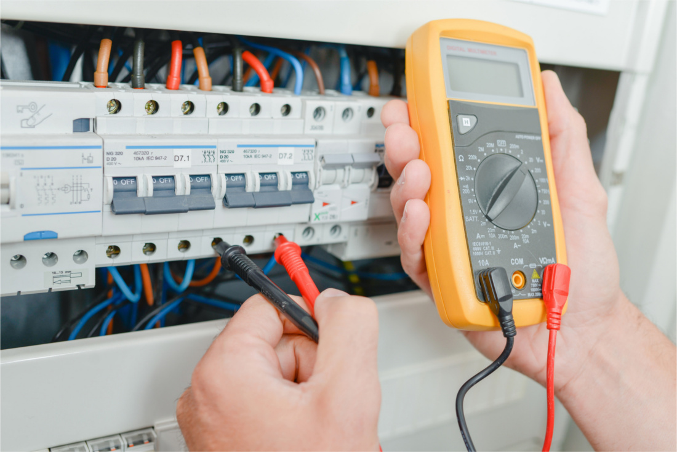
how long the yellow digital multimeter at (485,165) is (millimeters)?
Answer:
177
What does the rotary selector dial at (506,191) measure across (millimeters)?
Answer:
46
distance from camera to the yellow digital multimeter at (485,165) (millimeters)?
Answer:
383
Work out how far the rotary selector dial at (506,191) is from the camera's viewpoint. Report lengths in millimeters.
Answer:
384
